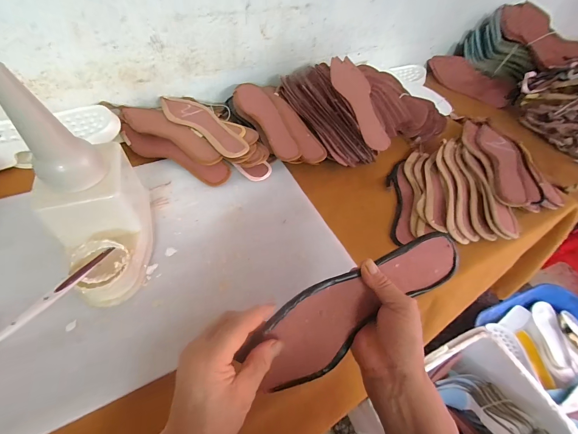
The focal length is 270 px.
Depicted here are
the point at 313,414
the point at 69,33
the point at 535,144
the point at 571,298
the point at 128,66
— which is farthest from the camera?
the point at 571,298

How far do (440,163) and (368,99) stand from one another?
201mm

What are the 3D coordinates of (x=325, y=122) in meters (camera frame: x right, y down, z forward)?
(0.077, -0.195, 0.570)

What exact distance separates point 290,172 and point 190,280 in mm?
279

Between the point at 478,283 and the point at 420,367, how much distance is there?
335mm

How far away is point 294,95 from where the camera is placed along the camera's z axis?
605 millimetres

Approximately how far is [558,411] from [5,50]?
1356 millimetres

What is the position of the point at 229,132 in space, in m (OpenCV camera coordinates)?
(-0.114, -0.161, 0.525)

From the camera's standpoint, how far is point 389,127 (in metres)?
0.581

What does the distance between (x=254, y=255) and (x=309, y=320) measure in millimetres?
169

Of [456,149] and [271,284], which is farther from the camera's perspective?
[456,149]

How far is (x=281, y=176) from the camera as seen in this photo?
1.733 ft

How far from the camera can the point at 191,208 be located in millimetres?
475

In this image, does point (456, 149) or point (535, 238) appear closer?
point (535, 238)

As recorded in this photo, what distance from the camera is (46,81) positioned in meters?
0.503

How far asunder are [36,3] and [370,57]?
0.721 meters

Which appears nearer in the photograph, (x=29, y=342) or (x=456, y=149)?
(x=29, y=342)

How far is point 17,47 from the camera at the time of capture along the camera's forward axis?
0.451 meters

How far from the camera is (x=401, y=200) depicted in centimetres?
51.6

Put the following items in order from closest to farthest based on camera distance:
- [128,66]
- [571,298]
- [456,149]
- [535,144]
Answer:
1. [128,66]
2. [456,149]
3. [535,144]
4. [571,298]

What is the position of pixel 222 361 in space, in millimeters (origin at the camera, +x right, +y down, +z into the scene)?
(-51, 111, 211)

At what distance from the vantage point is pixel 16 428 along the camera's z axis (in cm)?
28.5

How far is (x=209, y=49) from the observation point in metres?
0.578
